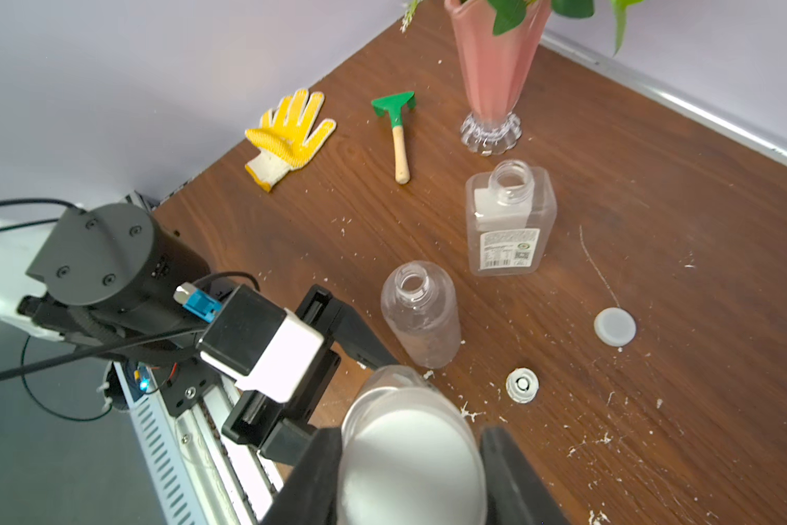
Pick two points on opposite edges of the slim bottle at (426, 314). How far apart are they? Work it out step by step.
Physical size ≈ 6.6 cm
Endpoints: (386, 321), (458, 309)
Apparent size = sqrt((458 - 386)^2 + (321 - 309)^2) = 73 px
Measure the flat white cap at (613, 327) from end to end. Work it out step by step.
Physical size ≈ 4.4 cm
Endpoints: (601, 340), (628, 313)
Apparent size = sqrt((628 - 601)^2 + (340 - 313)^2) = 38 px
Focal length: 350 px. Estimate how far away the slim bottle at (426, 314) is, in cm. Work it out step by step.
Depth = focal length * physical size / apparent size = 350 * 6.6 / 73 = 31.6 cm
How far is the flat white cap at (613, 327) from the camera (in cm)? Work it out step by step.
Depth = focal length * physical size / apparent size = 350 * 4.4 / 38 = 40.5 cm
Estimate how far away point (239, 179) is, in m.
0.605
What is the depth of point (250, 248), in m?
0.538
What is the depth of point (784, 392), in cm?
35.9
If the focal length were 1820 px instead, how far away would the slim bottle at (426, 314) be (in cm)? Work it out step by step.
Depth = focal length * physical size / apparent size = 1820 * 6.6 / 73 = 164.5 cm
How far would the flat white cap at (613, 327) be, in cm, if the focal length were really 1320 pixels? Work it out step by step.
Depth = focal length * physical size / apparent size = 1320 * 4.4 / 38 = 152.8 cm
